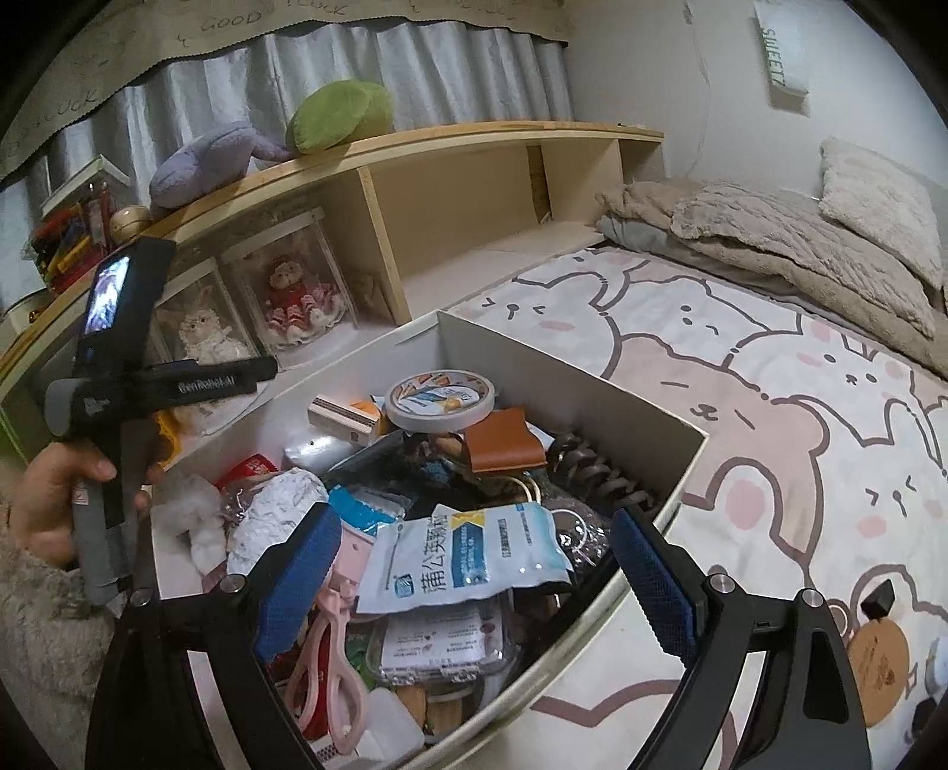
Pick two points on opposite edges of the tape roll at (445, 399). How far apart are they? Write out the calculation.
Real size: about 8.6 cm
Opposite edges: (385, 401), (493, 401)
Apparent size = 493 - 385 = 108 px
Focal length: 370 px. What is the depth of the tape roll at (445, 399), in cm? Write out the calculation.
Distance = focal length * real size / apparent size = 370 * 8.6 / 108 = 29.5 cm
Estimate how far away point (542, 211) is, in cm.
96.7
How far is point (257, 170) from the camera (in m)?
0.32
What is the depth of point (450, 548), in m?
0.17
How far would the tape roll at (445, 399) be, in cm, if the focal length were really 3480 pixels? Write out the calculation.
Distance = focal length * real size / apparent size = 3480 * 8.6 / 108 = 277.1 cm
